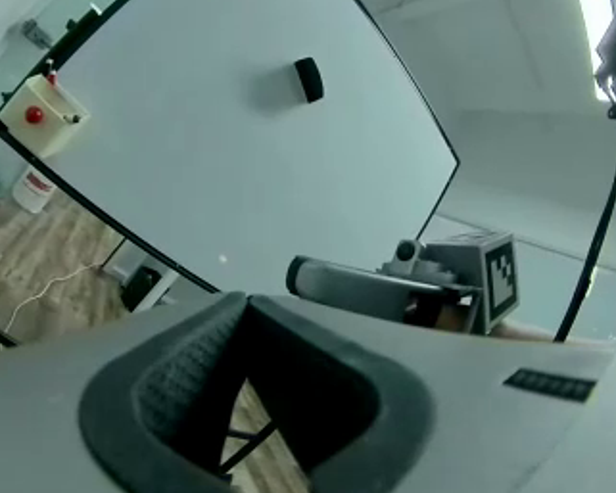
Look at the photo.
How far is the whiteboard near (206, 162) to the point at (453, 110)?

151.0 in

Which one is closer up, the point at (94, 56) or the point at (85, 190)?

The point at (94, 56)

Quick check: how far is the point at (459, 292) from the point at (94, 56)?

26.1 in

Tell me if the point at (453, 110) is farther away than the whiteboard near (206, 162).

Yep

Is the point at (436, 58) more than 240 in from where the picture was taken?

Nope

